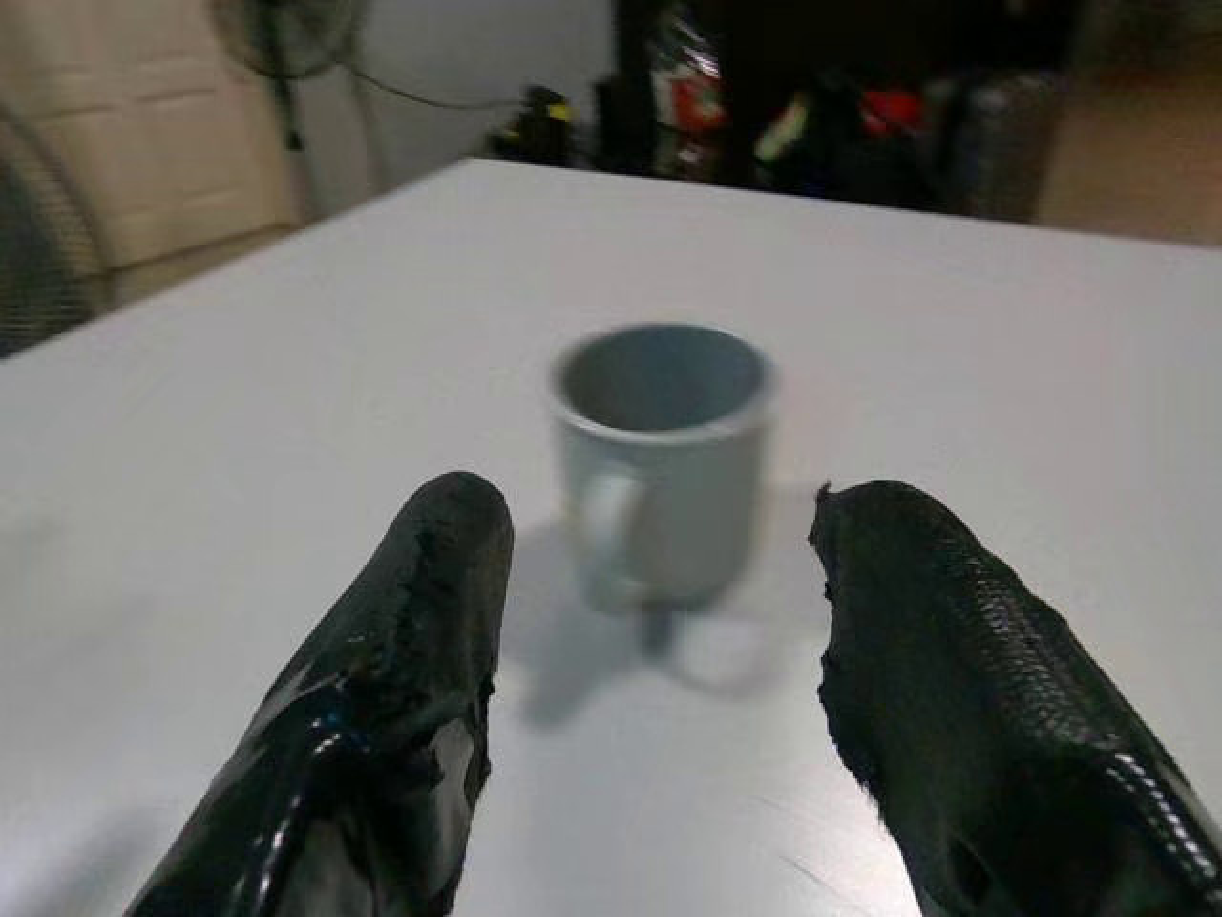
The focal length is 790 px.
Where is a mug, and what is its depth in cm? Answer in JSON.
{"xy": [642, 539], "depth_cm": 23.6}
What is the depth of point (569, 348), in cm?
24.9
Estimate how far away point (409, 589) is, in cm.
7.1
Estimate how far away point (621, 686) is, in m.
0.225
